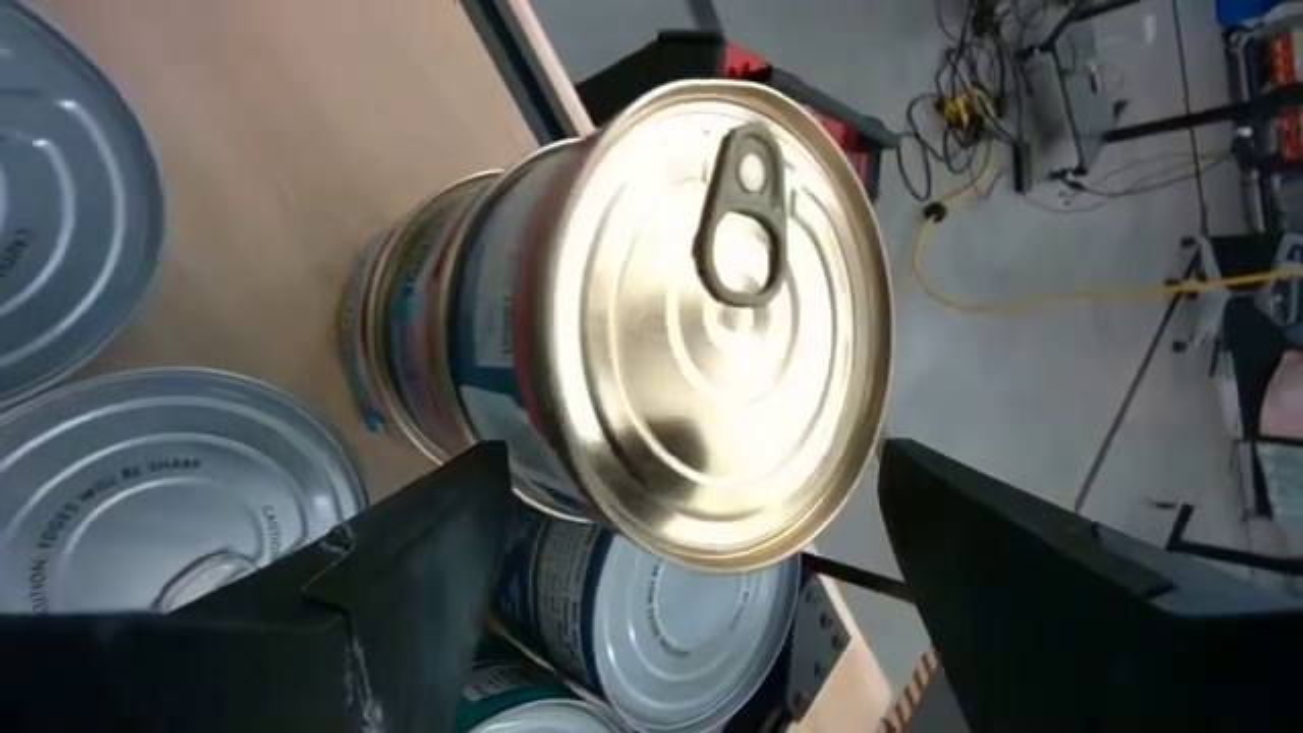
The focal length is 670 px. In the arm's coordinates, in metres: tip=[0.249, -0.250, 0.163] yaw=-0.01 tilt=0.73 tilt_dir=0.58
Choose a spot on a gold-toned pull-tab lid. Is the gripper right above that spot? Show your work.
Gold-toned pull-tab lid: at (717, 316)
Where the gripper would land: (702, 473)
Offset right in the image ~ 0.003 m
Offset up in the image ~ 0.027 m
Image right, in the arm's axes = (cos(yaw), sin(yaw)) = (cos(-0.01), sin(-0.01)) = (1.000, -0.010)
Image up, in the arm's axes = (-sin(yaw), cos(yaw)) = (0.010, 1.000)
Move = offset right * image right + offset up * image up = 0.003 * (1.000, -0.010) + 0.027 * (0.010, 1.000) = (0.003, 0.027) m
Target = tip + move = (0.249, -0.250) + (0.003, 0.027) = (0.252, -0.223) m
Length of the move = sqrt(0.003**2 + 0.027**2) = 0.027 m
Lined up (within 0.02 m)? 0.027 >= 0.02, so no
